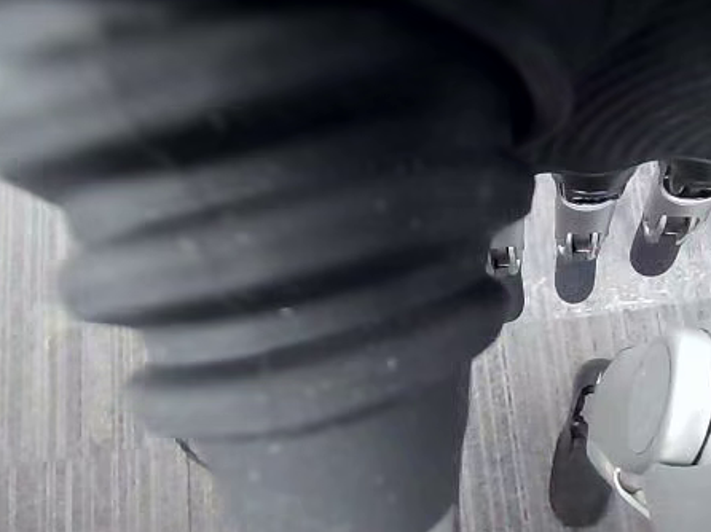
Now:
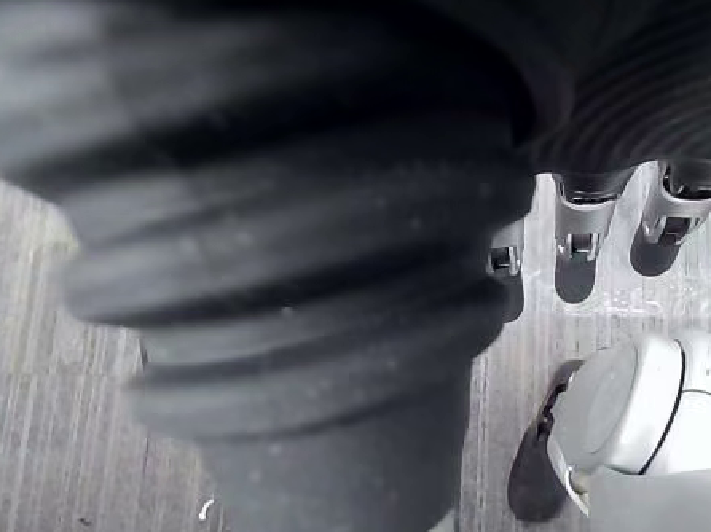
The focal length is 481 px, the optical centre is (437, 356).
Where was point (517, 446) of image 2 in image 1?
[552, 453]
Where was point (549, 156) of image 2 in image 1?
on the gripper
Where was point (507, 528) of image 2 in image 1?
out of view
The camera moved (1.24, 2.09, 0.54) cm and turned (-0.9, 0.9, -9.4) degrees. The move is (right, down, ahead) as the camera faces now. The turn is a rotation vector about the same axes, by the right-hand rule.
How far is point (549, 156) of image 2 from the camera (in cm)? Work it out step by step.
In image 1: it moves with the camera, so can't triangulate
Estimated depth ≈ 9.2 cm
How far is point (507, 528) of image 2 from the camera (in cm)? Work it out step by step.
In image 1: out of view, so can't triangulate
Estimated depth ≈ 55.5 cm
